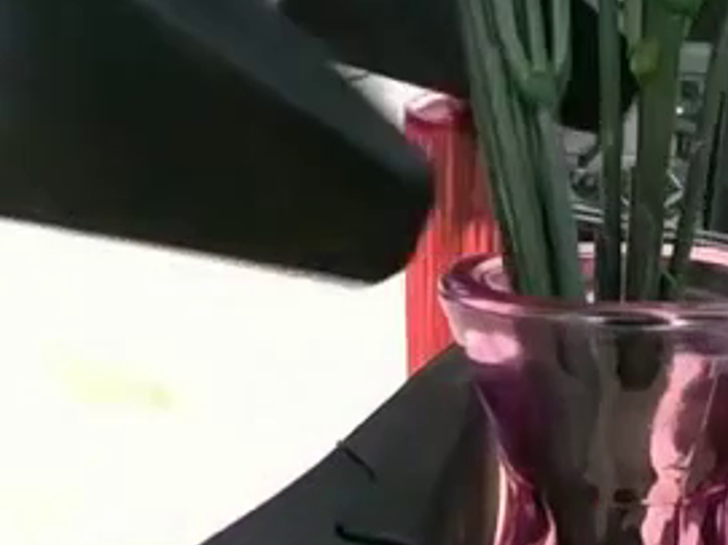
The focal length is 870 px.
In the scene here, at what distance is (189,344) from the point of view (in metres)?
0.396

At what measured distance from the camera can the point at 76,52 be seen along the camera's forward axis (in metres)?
0.067

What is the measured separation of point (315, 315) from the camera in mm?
414

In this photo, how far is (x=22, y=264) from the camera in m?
0.487

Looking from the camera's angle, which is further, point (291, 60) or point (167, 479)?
point (167, 479)

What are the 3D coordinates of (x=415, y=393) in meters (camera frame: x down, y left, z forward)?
(0.012, -0.005, 0.086)

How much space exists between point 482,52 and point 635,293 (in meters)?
0.030

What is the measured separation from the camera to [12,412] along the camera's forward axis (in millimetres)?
352

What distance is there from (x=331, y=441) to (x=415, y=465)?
253 mm

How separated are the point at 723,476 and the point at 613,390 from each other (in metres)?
0.014

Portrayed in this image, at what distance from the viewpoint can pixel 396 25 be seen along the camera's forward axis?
0.115 metres

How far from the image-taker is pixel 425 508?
66mm

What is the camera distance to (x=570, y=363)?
7.5 centimetres

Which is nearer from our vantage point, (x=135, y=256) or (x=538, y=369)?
(x=538, y=369)

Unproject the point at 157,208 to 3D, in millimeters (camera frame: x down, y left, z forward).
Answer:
(-5, 16, 72)

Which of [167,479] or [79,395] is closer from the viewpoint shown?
[167,479]

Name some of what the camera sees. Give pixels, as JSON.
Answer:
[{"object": "pink glass vase", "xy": [624, 489]}]

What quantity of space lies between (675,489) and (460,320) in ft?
0.083
